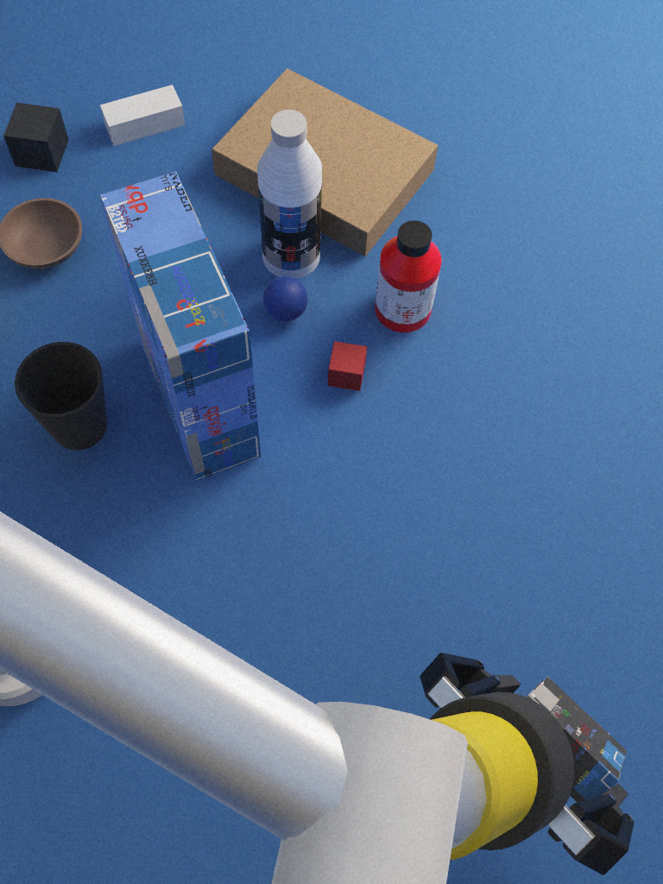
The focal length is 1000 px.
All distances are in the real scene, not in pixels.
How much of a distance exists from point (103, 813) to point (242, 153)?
24.76 inches

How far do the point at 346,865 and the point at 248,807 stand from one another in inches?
1.71

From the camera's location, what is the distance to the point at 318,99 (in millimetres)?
1041

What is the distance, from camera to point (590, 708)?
0.814m

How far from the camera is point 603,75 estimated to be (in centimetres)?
111.8

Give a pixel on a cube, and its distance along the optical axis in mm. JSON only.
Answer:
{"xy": [36, 136], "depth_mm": 1001}

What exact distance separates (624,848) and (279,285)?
572 millimetres

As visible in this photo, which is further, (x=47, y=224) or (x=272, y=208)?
(x=47, y=224)

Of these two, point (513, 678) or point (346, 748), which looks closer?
point (346, 748)

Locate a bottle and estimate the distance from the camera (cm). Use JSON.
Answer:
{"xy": [407, 278], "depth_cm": 89.0}

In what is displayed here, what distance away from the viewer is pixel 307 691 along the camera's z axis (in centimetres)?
81.4

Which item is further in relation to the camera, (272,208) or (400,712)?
(272,208)

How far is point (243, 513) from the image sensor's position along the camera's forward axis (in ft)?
2.887

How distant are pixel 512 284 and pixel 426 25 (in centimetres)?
36.2

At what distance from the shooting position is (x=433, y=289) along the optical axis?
3.021ft

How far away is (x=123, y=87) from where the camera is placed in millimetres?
1093

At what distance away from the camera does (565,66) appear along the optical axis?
3.682 feet

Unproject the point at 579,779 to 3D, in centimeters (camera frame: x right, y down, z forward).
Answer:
(16.0, 21.8, 64.7)

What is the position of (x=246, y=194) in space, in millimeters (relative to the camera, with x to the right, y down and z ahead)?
(-88, -255, 1033)
